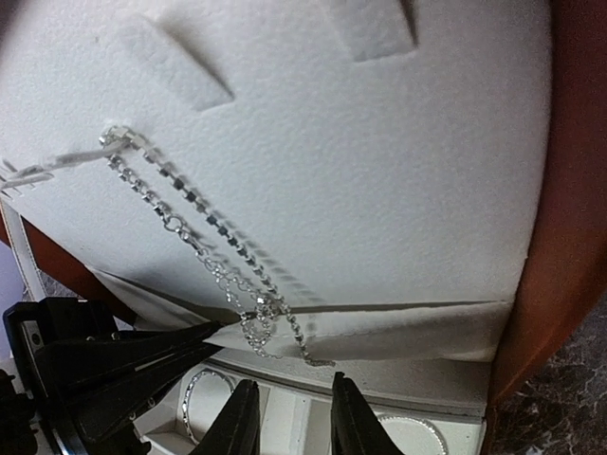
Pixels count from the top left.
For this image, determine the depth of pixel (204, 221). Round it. About 3 in.
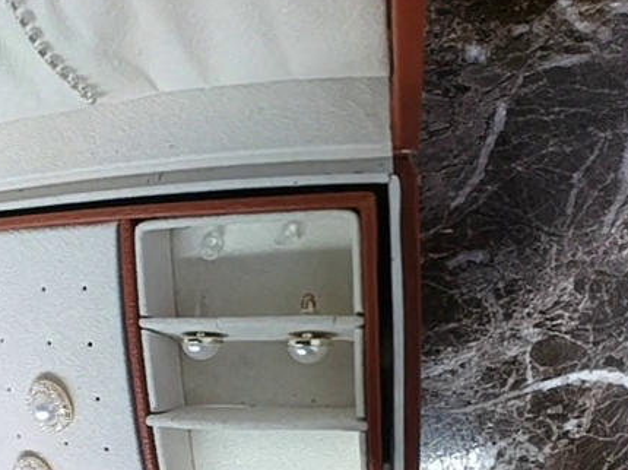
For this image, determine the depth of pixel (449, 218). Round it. About 6 in.
